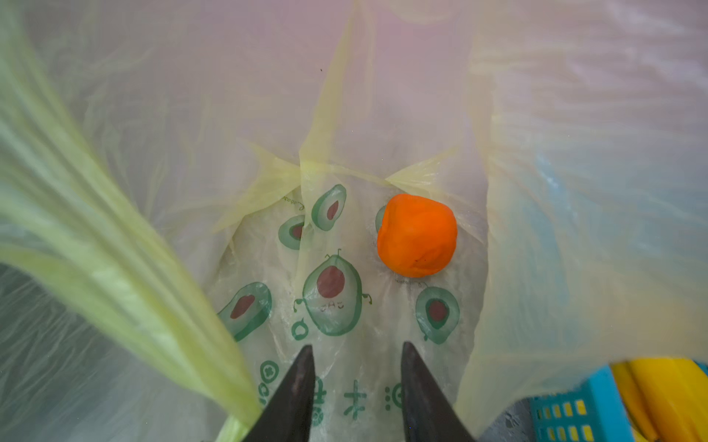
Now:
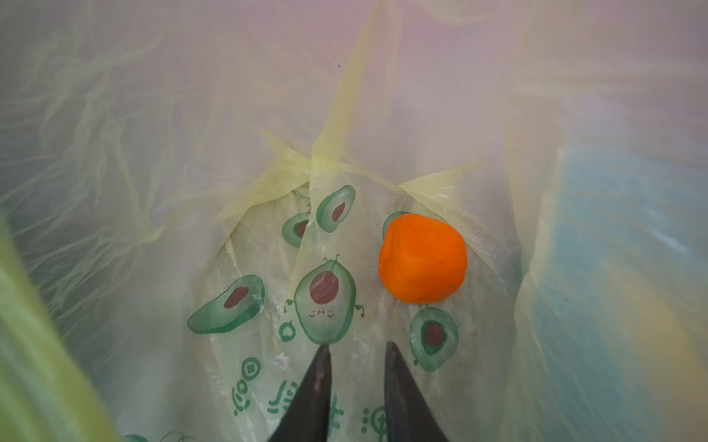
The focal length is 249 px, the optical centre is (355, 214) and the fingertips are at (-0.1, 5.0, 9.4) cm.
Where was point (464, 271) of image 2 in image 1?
[455, 242]
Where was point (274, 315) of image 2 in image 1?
[284, 317]
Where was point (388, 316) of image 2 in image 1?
[393, 300]
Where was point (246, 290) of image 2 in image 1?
[251, 298]
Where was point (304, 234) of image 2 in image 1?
[302, 236]
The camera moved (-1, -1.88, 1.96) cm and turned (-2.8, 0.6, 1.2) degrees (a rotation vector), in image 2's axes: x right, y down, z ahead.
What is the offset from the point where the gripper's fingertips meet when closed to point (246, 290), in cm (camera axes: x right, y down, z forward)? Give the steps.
Match in image 1: (251, 298)
Lens distortion: small
Corrected for the turn = (251, 298) rotated by (2.8, -0.6, -1.2) degrees = (251, 287)
Parallax in x = 251 - 246 = 5 px, too small to triangulate
Depth by eye ~ 22.9 cm
Right of the camera ~ -10.1 cm
Down from the camera ~ 6.6 cm
Offset = (right, down, depth) - fingertips = (-10.1, 6.6, 22.9) - (-0.1, 5.0, 9.4) = (-10.0, 1.6, 13.5) cm
Would closing now pinch that exact spot? no
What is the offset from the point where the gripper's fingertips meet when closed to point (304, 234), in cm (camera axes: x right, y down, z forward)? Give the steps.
Match in image 1: (302, 236)
Lens distortion: small
Corrected for the turn = (302, 236) rotated by (2.8, -0.6, -1.2) degrees = (300, 225)
Parallax in y = 225 - 234 = -9 px, too small to triangulate
Depth by eye ~ 26.5 cm
Right of the camera ~ -5.4 cm
Down from the camera ~ 1.9 cm
Offset = (right, down, depth) - fingertips = (-5.4, 1.9, 26.5) - (-0.1, 5.0, 9.4) = (-5.3, -3.1, 17.1) cm
Would closing now pinch that exact spot? no
